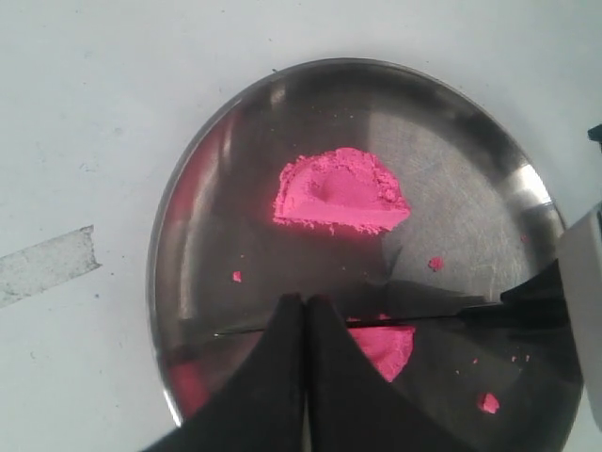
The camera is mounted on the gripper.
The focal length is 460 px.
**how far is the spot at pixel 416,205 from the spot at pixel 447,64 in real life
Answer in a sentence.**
Between the spot at pixel 447,64 and the spot at pixel 416,205, the distance is 11.3 cm.

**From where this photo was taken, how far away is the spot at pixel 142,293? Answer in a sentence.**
The camera sees the spot at pixel 142,293 at a depth of 21.6 cm.

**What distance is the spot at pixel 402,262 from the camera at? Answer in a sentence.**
The camera sees the spot at pixel 402,262 at a depth of 26.9 cm.

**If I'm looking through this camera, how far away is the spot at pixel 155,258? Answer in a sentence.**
The depth of the spot at pixel 155,258 is 20.9 cm.

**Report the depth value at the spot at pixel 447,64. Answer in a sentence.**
The spot at pixel 447,64 lies at roughly 32.6 cm from the camera.

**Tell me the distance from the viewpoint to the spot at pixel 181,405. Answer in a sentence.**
The z-distance from the camera to the spot at pixel 181,405 is 19.9 cm.

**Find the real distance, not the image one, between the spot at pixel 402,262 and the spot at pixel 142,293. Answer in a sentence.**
Measured point to point, the spot at pixel 402,262 and the spot at pixel 142,293 are 14.3 cm apart.

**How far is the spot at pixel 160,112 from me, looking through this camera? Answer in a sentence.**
The camera is separated from the spot at pixel 160,112 by 24.3 cm.

